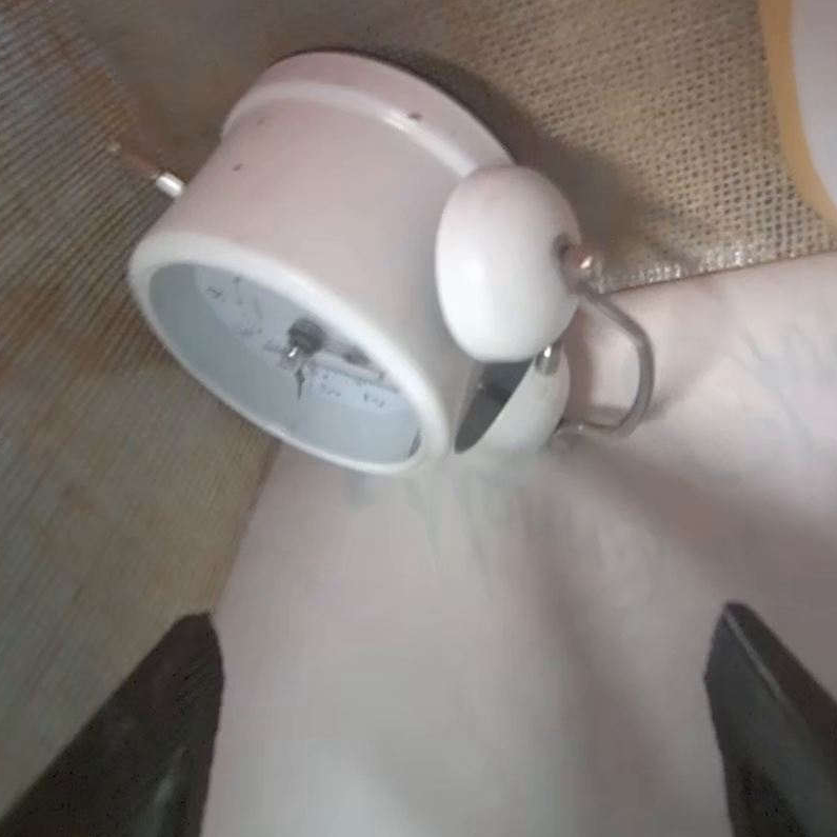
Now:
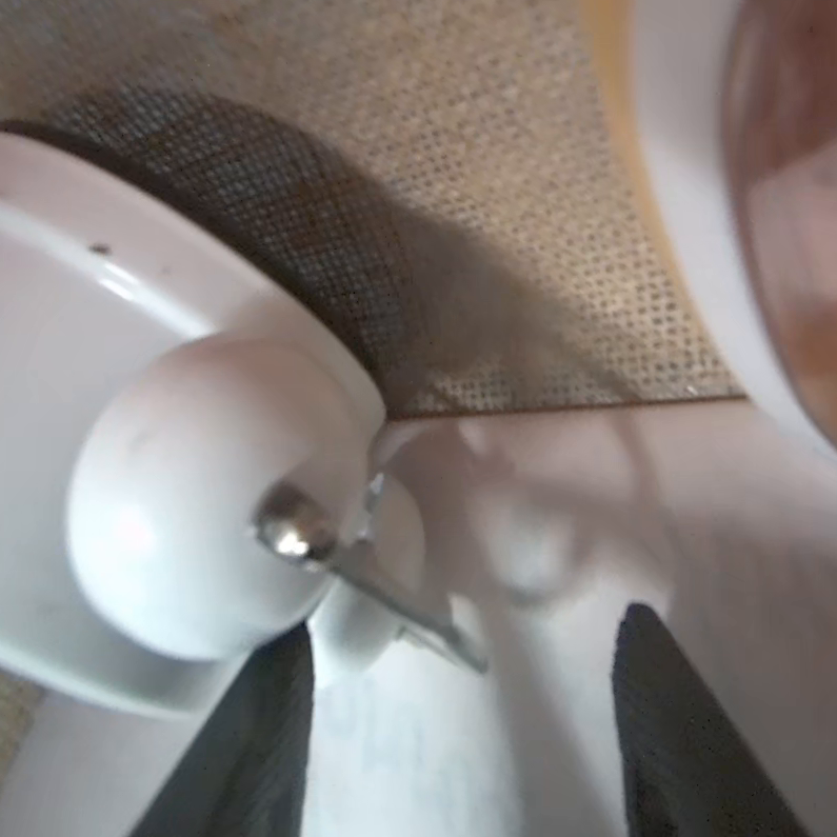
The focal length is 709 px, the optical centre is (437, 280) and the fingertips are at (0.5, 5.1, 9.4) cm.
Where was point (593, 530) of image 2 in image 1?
[690, 352]
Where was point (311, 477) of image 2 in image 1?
[574, 240]
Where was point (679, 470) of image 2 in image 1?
[750, 300]
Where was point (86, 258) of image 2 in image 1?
[405, 122]
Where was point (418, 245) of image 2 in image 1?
[555, 165]
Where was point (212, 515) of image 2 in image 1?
[527, 251]
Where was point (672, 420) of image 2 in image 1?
[737, 274]
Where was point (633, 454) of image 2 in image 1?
[714, 297]
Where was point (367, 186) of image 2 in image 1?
[524, 120]
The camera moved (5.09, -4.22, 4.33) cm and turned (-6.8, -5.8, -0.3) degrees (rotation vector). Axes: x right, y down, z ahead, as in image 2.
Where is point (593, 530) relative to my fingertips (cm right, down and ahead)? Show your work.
Same point in image 1: (690, 352)
Lens distortion: small
With the camera's turn undone = (690, 352) rotated by (6.8, 5.8, 0.3) degrees = (773, 270)
Shift in y = 270 - 530 = -260 px
Pixels from centre = 270 - 280 = -10 px
Depth = (focal length * move down - pixels from centre * move ahead) / shift = (709 * (-4.22) - (-10) * 4.33) / (-260) = (-2991.98 - (-43.3)) / (-260) = -2948.68 / (-260) = 11.3 cm
Right of the camera: about 2.5 cm
Down from the camera: about 3.7 cm
Offset = (right, down, depth) - fingertips = (2.5, 3.7, 11.3) - (0.5, 5.1, 9.4) = (2.0, -1.4, 1.9) cm
Between the fingers? no
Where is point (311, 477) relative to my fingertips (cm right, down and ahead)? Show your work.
Same point in image 1: (574, 240)
Lens distortion: small
With the camera's turn undone = (574, 240) rotated by (6.8, 5.8, 0.3) degrees = (653, 153)
Shift in x = 653 - 311 = 342 px
Pixels from centre = 653 - 437 = 216 px
Depth = (focal length * move right - pixels from centre * move ahead) / shift = (709 * 5.09 - 216 * 4.33) / 342 = (3608.81 - 935.28) / 342 = 2673.53 / 342 = 7.8 cm
Right of the camera: about -1.4 cm
Down from the camera: about 2.0 cm
Offset = (right, down, depth) - fingertips = (-1.4, 2.0, 7.8) - (0.5, 5.1, 9.4) = (-1.9, -3.1, -1.6) cm
Between the fingers? no
